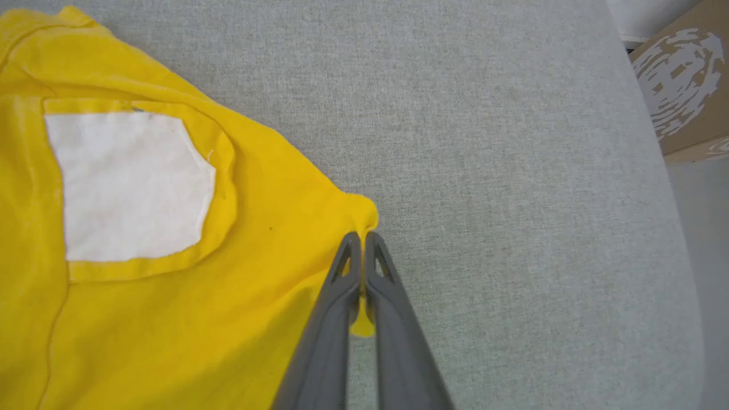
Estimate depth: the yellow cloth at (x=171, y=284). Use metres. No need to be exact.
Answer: 0.12 m.
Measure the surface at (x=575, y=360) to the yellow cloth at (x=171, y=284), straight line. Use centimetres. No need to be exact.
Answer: 21 cm.
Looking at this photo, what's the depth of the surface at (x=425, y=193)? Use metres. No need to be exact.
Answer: 0.15 m.
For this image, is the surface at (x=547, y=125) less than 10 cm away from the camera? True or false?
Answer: False.
